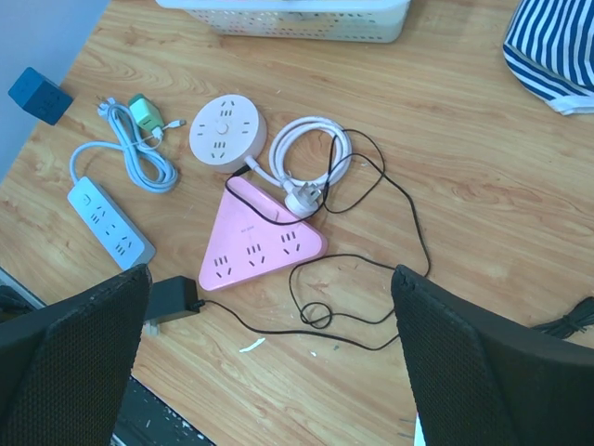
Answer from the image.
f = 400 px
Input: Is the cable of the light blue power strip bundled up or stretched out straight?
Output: Most of it is gathered into a looped bundle.
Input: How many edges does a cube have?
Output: A cube has twelve edges.
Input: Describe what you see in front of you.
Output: I see a wooden surface with a light blue power strip, a round white one and a pink triangular one, along with their cables and a black adapter on a long thin cord. Part of a white container is at the top edge, and some blue-and-white striped fabric is in the top right corner. My two dark gripper fingers reach in from the lower left and lower right.
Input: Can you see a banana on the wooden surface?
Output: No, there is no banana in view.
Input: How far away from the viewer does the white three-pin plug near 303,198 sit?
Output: 44.8 cm
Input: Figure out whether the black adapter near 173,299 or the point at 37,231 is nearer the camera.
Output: the black adapter near 173,299
